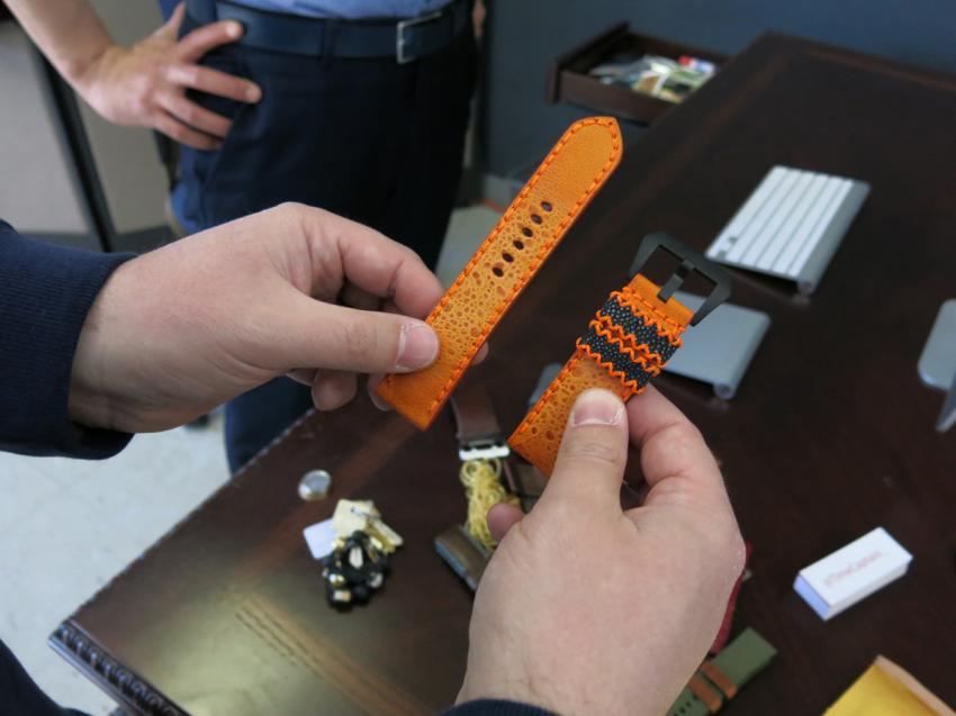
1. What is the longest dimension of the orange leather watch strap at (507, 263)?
11.8 cm.
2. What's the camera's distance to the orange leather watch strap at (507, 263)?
33.7 cm.
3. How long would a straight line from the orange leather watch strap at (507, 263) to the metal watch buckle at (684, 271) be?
5.8 cm.
